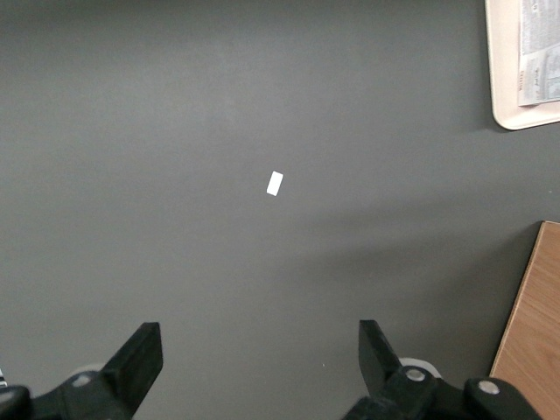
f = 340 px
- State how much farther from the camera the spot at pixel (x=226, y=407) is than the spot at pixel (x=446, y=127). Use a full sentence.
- Relative to the camera, the spot at pixel (x=226, y=407) is deeper than the spot at pixel (x=446, y=127) by 5.6 inches.
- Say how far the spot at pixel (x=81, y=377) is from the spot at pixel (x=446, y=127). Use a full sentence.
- The direct distance between the spot at pixel (x=81, y=377) and the spot at pixel (x=446, y=127) works out to 22.4 inches.
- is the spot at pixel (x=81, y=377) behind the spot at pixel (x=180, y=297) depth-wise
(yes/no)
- no
